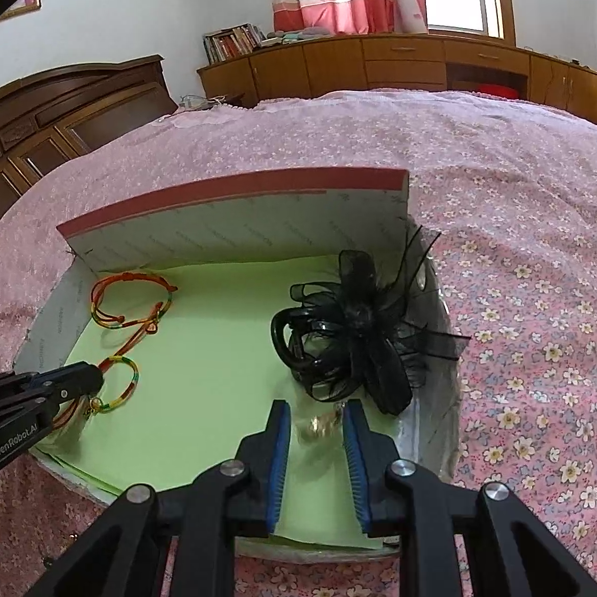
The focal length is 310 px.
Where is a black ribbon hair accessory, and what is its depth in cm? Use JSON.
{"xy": [352, 338], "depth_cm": 13.5}
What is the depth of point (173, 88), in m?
1.389
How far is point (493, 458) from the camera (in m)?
0.117
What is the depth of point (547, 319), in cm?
15.0
